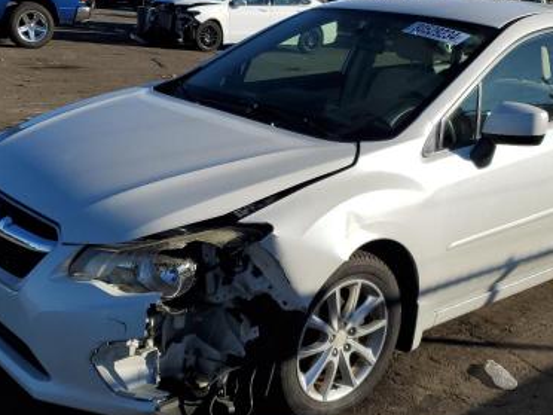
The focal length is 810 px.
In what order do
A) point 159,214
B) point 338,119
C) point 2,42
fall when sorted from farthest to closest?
point 2,42, point 338,119, point 159,214

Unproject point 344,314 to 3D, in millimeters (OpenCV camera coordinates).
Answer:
(285, 450, 3425)

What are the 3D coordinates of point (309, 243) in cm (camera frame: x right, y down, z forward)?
(13, 14, 314)

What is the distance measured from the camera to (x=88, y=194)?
3.10 m

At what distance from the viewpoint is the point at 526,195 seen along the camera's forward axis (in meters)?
4.03

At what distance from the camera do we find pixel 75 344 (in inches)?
115

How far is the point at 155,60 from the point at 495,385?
1345 centimetres

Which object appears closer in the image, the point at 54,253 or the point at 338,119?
the point at 54,253

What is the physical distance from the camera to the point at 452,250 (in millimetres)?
3731

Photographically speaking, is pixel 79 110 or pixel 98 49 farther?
pixel 98 49

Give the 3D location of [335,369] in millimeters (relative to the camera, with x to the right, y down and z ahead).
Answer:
(251, 691, 3475)

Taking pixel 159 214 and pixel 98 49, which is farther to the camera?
pixel 98 49

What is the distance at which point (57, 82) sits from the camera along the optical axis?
12083 mm

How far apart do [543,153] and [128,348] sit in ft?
7.67

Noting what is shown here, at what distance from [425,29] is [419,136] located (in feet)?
2.91

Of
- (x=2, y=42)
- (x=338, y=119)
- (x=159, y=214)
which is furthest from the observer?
(x=2, y=42)

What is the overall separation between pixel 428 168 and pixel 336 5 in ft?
5.54

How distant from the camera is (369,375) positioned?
3.60 meters

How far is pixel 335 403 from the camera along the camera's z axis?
3477 millimetres

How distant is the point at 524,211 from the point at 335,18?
61.8 inches

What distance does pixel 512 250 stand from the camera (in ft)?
13.4

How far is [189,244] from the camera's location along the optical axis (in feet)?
10.2

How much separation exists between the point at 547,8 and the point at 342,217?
7.46 feet
